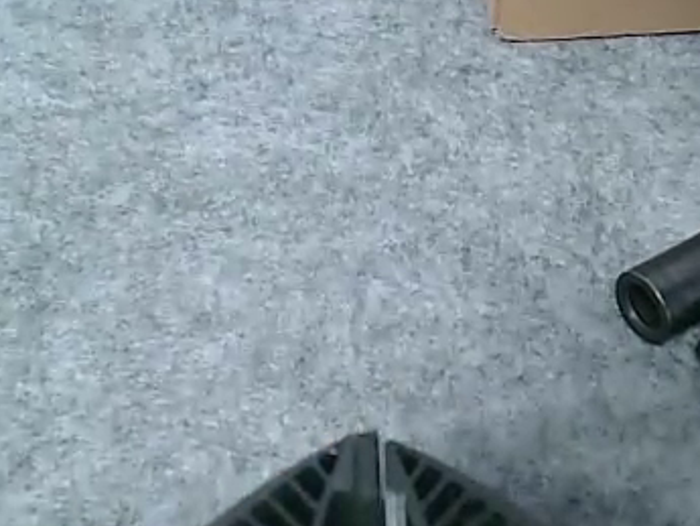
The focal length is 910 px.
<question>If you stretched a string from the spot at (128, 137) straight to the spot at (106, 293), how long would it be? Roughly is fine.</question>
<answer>2 inches.</answer>
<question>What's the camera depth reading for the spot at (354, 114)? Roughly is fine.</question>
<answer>10 inches.</answer>
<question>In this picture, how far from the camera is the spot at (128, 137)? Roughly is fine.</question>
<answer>9 inches.</answer>
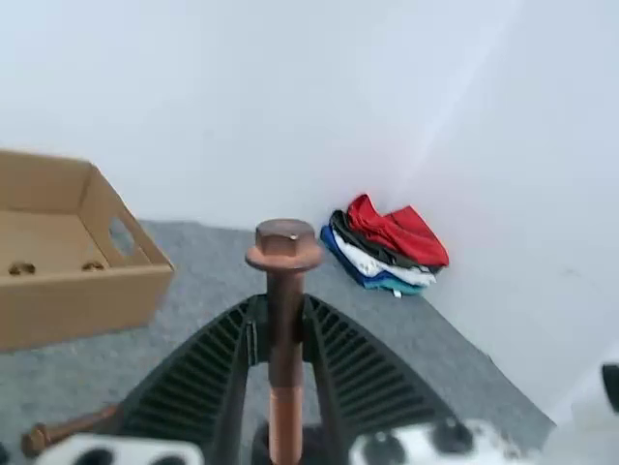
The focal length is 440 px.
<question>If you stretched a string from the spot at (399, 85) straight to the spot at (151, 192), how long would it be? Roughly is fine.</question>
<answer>16 inches.</answer>
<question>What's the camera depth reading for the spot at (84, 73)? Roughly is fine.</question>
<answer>17 inches.</answer>
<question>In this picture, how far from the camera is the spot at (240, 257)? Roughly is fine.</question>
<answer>23 inches.</answer>
